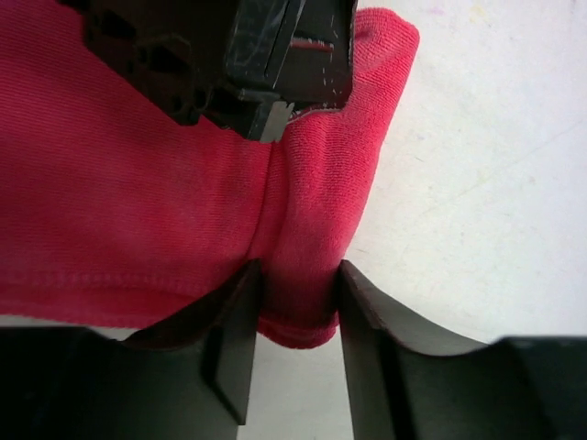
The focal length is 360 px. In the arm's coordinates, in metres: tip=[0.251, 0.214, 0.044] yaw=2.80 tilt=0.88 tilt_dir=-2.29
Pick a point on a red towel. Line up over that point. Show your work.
Red towel: pixel (131, 210)
Spot straight below the gripper: (297, 269)
Error right in the picture ≈ -0.062 m
Error up in the picture ≈ 0.025 m
Picture right, in the arm's axes = (cos(yaw), sin(yaw)) = (cos(2.80), sin(2.80)) = (-0.942, 0.335)
Picture up, in the arm's axes = (-sin(yaw), cos(yaw)) = (-0.335, -0.942)
Move = error right × picture right + error up × picture up = -0.062 × (-0.942, 0.335) + 0.025 × (-0.335, -0.942) = (0.050, -0.044) m
Goal = tip + move = (0.251, 0.214) + (0.050, -0.044) = (0.301, 0.170) m
Distance to move = √(0.050² + (-0.044)²) = 0.067 m
Lined up already (within 0.02 m)? 0.067 ≥ 0.02, so no
